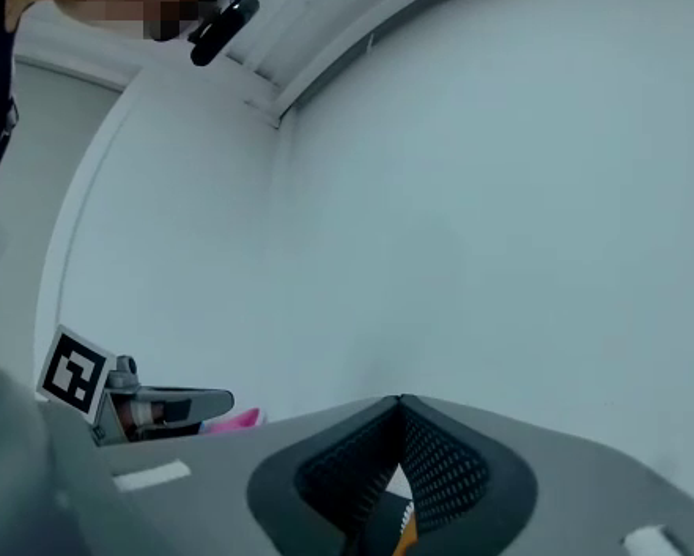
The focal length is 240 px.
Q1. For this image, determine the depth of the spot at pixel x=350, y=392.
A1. about 781 mm

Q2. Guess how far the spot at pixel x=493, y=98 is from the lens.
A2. about 539 mm

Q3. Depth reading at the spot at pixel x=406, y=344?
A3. about 643 mm

